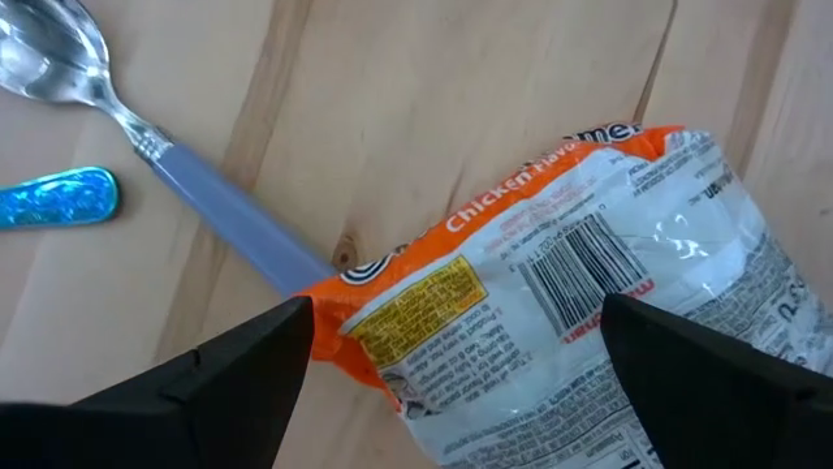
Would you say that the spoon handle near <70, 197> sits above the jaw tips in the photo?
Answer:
yes
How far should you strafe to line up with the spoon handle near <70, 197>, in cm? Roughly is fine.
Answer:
left: 12 cm
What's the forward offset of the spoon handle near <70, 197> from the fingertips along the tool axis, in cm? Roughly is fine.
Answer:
roughly 3 cm
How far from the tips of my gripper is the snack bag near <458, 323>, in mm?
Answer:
roughly 9 mm
